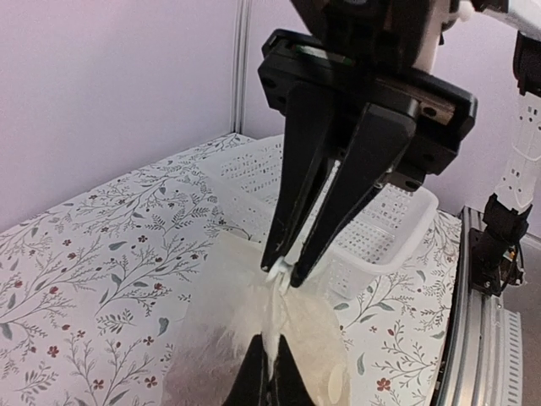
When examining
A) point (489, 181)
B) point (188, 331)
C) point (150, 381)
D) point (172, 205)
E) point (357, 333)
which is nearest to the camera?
point (150, 381)

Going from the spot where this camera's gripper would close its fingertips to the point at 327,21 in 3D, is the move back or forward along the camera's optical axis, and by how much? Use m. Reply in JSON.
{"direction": "back", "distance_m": 0.023}

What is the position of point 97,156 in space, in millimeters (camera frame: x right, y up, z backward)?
(-378, 94, -560)

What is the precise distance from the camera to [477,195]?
612mm

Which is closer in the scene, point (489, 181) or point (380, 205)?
point (380, 205)

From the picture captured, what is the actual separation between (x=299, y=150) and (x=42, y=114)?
558 mm

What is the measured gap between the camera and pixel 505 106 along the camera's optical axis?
0.49m

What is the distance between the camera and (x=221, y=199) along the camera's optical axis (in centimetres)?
46.2

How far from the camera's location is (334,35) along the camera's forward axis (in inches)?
2.94

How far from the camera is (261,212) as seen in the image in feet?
1.27

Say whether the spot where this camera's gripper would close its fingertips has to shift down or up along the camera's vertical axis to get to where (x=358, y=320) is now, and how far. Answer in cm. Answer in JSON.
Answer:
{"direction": "down", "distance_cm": 11.0}

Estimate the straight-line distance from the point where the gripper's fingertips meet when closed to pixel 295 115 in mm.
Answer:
87

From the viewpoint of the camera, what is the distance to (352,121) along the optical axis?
0.391 feet

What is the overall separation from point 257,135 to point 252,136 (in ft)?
0.07

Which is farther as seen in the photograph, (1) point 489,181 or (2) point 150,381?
(1) point 489,181

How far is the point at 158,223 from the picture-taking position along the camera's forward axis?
0.48 m

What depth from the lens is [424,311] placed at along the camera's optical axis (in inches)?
14.16

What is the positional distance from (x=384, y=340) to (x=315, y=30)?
36.4 centimetres

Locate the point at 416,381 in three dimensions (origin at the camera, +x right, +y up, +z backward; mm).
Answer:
(178, -219, -267)

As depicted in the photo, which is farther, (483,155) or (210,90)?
(210,90)

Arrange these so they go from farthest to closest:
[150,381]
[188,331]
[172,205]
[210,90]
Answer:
1. [210,90]
2. [172,205]
3. [188,331]
4. [150,381]

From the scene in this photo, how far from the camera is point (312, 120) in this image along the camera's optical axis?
109mm

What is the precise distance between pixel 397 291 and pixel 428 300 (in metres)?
0.05

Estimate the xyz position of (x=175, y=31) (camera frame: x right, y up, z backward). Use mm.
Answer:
(-226, 408, -598)

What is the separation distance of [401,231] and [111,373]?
494 mm

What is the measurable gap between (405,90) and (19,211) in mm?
652

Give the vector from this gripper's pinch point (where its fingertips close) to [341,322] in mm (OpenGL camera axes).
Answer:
(97, -110, -253)
